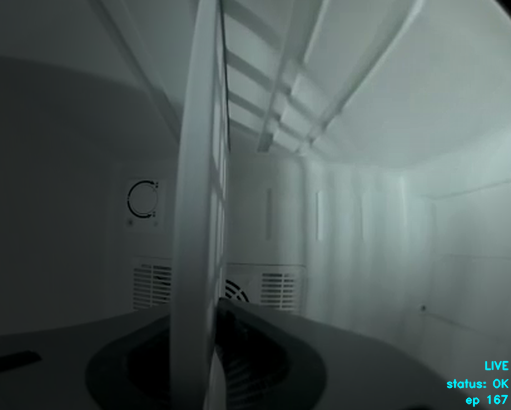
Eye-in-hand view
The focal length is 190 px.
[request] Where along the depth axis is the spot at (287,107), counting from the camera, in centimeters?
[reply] 13.8
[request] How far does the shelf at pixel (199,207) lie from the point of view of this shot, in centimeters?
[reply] 5.4
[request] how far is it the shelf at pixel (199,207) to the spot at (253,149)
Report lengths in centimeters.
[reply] 15.7
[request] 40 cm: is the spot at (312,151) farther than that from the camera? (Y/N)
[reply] N
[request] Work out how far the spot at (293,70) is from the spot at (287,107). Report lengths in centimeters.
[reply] 3.0
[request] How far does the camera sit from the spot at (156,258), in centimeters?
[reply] 18.5
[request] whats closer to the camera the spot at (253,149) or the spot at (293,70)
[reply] spot at (293,70)
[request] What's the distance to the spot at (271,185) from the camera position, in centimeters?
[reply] 21.3
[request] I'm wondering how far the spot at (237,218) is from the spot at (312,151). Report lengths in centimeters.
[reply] 10.7
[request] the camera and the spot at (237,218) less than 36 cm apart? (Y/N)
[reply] Y
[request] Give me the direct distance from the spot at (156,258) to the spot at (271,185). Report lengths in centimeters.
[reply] 15.2
